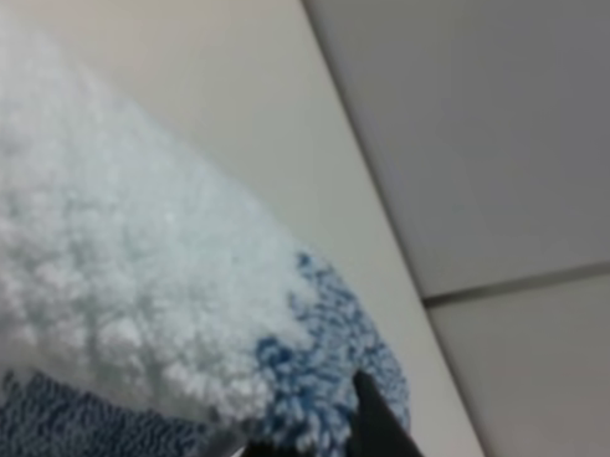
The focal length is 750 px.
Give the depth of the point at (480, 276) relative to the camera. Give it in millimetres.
329 mm
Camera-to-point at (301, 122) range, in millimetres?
342 mm
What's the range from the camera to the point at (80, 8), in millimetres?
280 mm
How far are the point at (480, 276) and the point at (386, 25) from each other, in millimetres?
113 mm
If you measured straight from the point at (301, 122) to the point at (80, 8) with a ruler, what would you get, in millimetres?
107 mm
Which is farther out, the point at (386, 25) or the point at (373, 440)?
the point at (386, 25)
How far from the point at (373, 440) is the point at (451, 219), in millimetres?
246 mm
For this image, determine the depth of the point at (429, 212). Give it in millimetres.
338 mm
